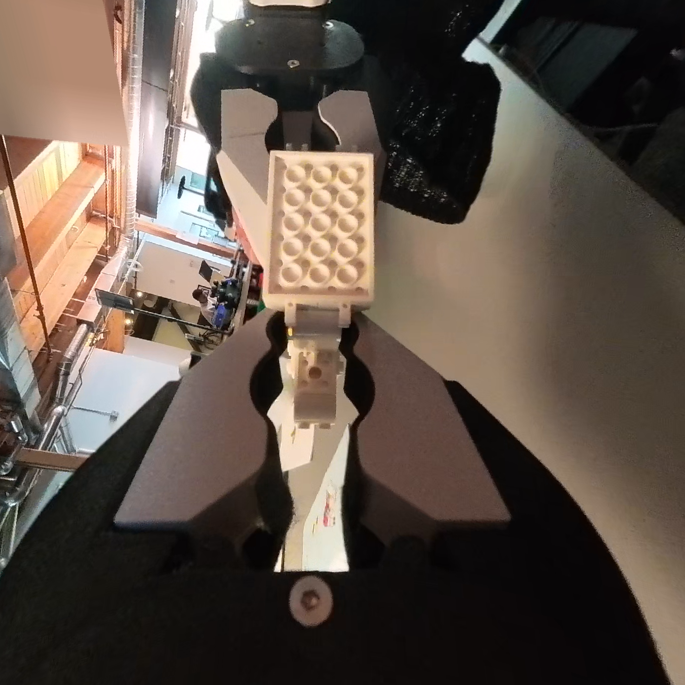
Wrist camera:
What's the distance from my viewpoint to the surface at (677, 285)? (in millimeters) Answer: ~188 millimeters.
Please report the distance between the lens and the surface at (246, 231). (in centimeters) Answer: ~14.5 centimeters.
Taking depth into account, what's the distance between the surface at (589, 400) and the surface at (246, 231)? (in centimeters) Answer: ~19.6 centimeters.
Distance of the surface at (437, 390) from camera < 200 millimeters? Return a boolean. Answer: True
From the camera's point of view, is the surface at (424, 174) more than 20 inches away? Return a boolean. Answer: False
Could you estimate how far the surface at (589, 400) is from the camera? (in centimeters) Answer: ~21.0 centimeters.
